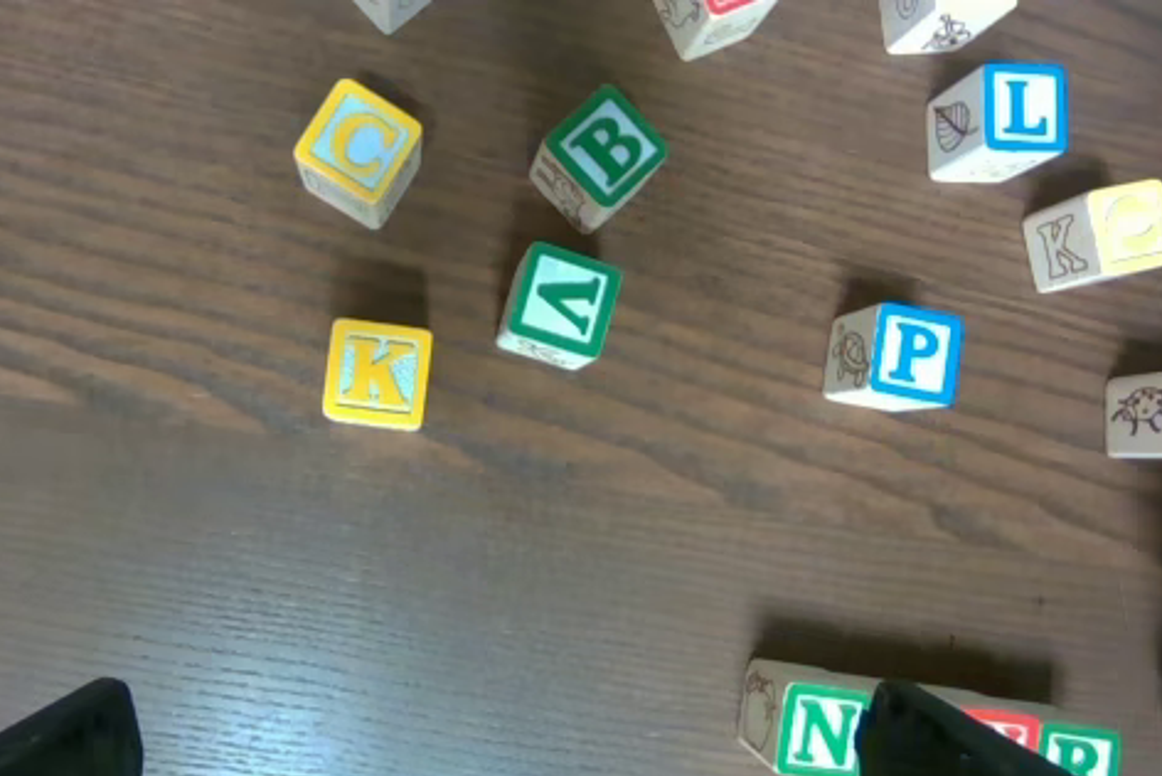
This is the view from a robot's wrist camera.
Edge to edge, the yellow-topped cube at (380, 353) spans 29 mm.
A gripper closing on the block at (358, 149) needs an opening of about 33 mm.
As far as I can tell, the block at (358, 149) is 243 mm from the camera.
